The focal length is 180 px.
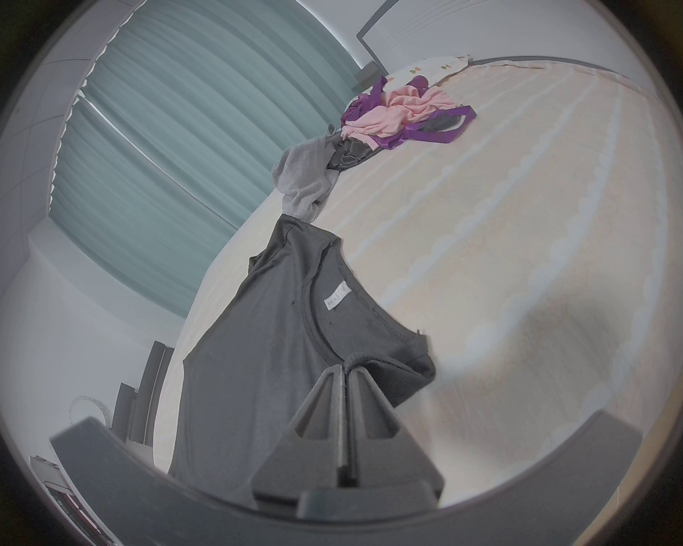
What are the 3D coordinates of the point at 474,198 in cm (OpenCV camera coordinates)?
(13.0, -7.3, 14.9)

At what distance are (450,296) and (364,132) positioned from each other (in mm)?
410

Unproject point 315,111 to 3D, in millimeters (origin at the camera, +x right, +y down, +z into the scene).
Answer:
(-203, -1256, 1150)

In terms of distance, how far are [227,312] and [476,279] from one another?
0.45 metres

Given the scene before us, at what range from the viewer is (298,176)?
0.35 m

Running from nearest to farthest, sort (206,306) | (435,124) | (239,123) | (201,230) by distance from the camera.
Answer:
(435,124) < (206,306) < (239,123) < (201,230)

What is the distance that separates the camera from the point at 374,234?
215 millimetres

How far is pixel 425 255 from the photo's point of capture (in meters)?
0.15

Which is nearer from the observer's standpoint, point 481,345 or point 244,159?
point 481,345

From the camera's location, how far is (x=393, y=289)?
0.16 meters

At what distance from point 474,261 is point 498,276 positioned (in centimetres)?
2.2

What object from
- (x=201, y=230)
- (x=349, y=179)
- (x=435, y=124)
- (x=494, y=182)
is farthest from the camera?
(x=201, y=230)

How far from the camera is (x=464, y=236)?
5.42 inches

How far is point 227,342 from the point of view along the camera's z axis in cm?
31.0

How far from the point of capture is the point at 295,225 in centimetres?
33.8

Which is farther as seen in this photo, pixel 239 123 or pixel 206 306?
pixel 239 123

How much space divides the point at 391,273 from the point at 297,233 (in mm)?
214

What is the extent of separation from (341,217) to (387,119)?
0.799ft

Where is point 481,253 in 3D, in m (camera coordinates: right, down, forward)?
(0.108, -0.015, 0.121)

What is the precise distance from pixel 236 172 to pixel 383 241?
5.287 ft

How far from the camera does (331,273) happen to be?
221mm

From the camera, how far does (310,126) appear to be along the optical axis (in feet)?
3.98

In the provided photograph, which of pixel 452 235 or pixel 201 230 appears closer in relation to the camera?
pixel 452 235
